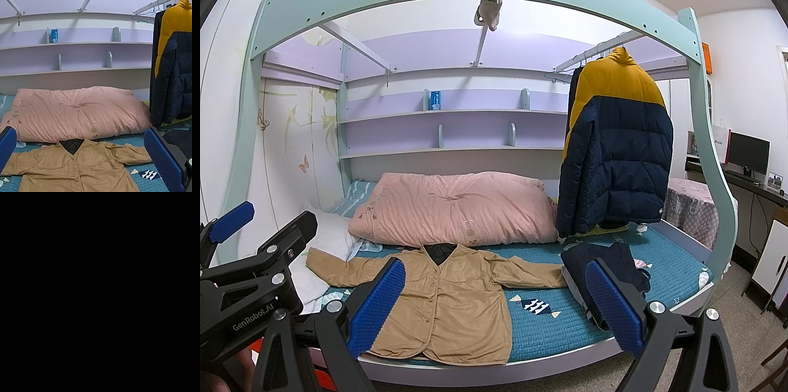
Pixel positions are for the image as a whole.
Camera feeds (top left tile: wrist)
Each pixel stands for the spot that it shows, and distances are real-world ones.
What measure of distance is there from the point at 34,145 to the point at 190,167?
927mm

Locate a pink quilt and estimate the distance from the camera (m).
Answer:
(78,113), 0.952 m

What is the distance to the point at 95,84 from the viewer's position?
1496 millimetres

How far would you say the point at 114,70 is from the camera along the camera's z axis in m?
1.502

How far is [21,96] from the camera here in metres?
1.108

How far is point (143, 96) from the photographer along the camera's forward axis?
5.402 ft

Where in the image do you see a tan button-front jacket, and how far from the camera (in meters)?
(78, 181), 0.622 meters

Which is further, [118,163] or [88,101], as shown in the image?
[88,101]

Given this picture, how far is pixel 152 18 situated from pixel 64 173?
5.529 ft

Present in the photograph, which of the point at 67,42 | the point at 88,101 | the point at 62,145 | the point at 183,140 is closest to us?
the point at 183,140

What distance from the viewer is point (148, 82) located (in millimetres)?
1622

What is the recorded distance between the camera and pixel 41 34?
1.300 meters

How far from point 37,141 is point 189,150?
2.651ft

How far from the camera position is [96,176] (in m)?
0.657

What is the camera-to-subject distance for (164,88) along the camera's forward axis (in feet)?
2.751

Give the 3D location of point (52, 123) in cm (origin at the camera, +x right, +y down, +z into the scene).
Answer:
(-24.8, 16.1, 88.3)

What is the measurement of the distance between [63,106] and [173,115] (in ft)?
2.281

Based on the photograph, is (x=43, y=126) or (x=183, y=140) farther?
(x=43, y=126)

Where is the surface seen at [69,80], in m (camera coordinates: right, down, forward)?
(-0.241, -0.140, 1.430)
